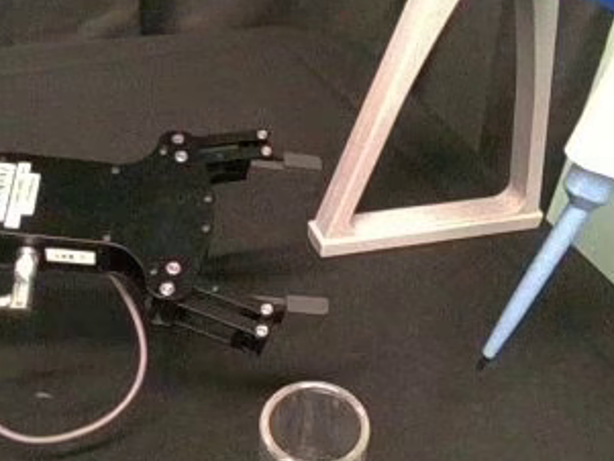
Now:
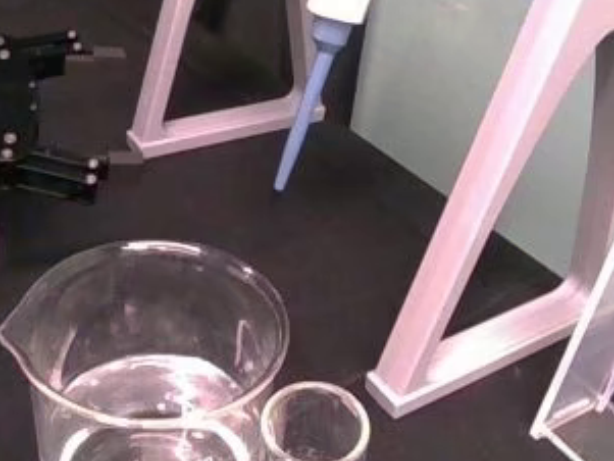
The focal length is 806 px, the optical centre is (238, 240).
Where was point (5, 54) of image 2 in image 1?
[182, 155]
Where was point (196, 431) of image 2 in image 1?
out of view
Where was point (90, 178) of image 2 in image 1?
[261, 329]
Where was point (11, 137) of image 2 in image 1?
[174, 267]
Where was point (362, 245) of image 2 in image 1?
[578, 414]
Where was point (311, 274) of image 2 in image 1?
[510, 446]
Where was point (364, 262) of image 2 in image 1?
[579, 439]
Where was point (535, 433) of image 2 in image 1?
out of view
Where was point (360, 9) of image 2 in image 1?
out of view
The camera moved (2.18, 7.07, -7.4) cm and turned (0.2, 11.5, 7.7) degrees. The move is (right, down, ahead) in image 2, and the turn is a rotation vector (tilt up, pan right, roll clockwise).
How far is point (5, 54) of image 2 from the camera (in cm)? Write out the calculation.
In image 1: (182, 155)
Lens distortion: small
Corrected for the turn = (182, 155) rotated by (-0.2, -11.5, -7.7) degrees = (4, 175)
Parallax in y = 175 − 54 = 121 px
Pixels from centre = 175 − 240 = -65 px
Depth = (focal length × move down − pixels from centre × move ahead) ÷ parallax = (806 × 7.07 − (-65) × (-7.4)) ÷ 121 = (5698.42 − 481) ÷ 121 = 5217.42 ÷ 121 = 43.1 cm
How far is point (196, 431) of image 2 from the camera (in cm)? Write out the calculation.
In image 1: out of view, so can't triangulate
Depth by eye ≈ 24.8 cm
